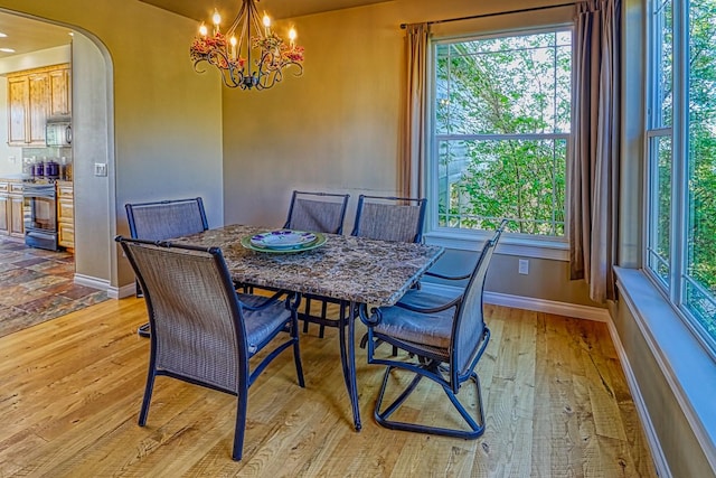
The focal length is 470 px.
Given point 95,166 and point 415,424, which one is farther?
point 95,166

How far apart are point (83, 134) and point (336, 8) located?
8.32 ft

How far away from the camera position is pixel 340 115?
434 centimetres

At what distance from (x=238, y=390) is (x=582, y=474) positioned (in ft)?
4.63

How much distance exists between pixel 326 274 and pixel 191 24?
3574 millimetres

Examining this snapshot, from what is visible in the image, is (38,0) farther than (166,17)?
No

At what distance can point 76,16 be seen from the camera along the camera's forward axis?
3.52m

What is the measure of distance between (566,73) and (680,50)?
5.33 ft

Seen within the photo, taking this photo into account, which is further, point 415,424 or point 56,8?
point 56,8

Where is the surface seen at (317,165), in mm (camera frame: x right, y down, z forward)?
(-394, -712, 4523)

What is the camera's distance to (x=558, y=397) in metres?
2.44

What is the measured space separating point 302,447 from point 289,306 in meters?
0.64

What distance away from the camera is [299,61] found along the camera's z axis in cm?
268

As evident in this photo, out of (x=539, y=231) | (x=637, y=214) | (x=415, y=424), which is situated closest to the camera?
(x=415, y=424)

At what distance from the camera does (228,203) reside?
16.6ft

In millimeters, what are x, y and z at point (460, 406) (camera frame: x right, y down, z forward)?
(478, 784, 2191)

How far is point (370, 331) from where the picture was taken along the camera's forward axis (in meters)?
2.21

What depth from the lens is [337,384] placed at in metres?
2.59

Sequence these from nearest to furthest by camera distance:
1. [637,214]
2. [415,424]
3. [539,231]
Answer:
1. [415,424]
2. [637,214]
3. [539,231]

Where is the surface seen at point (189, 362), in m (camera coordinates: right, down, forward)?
(-0.73, 0.53, 2.03)

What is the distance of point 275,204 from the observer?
4.80 m

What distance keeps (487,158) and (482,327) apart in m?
1.95

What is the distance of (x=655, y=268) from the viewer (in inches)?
103
